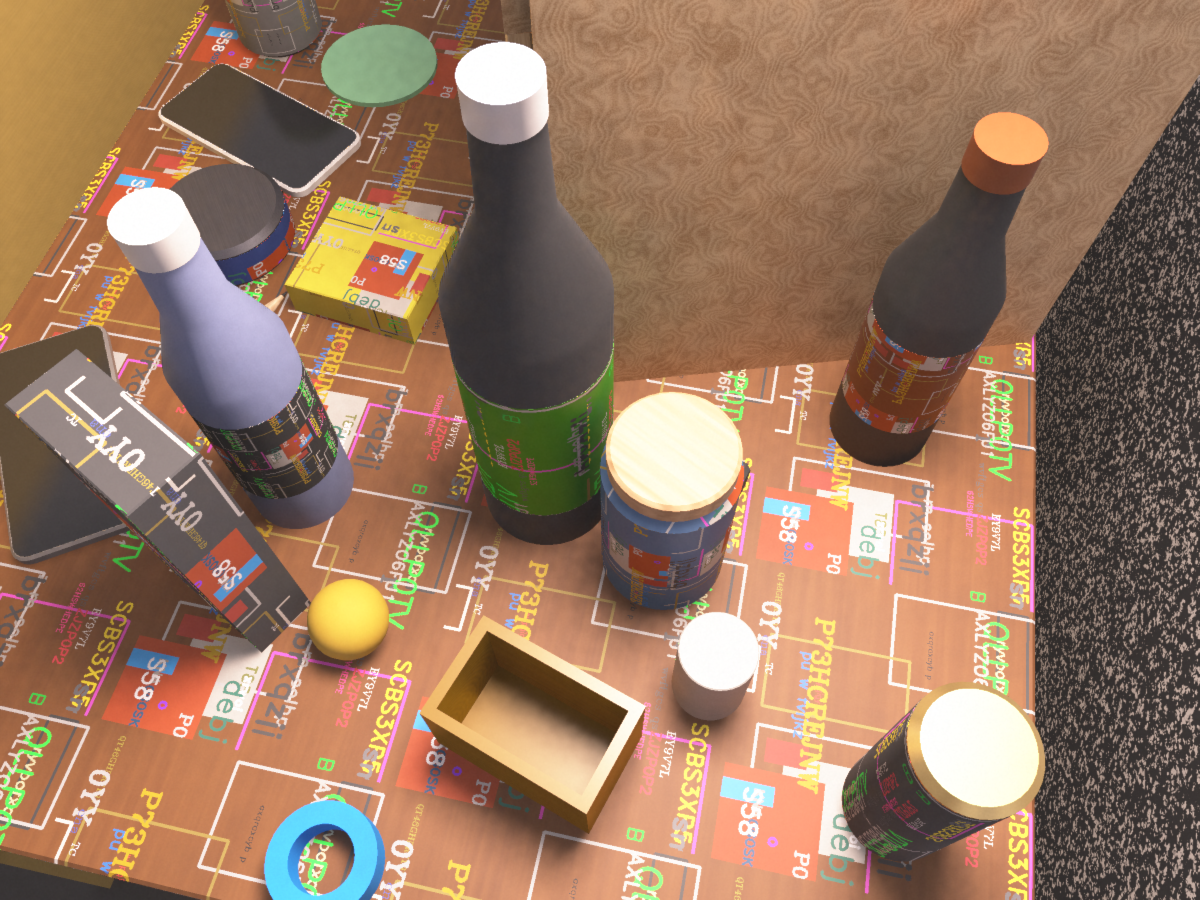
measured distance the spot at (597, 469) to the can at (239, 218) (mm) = 313
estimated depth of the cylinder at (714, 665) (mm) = 479
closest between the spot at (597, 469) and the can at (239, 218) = spot at (597, 469)
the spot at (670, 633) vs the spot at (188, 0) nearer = spot at (670, 633)
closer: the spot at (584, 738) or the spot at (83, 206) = spot at (584, 738)
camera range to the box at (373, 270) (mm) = 636
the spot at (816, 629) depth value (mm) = 547
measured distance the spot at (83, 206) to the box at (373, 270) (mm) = 238
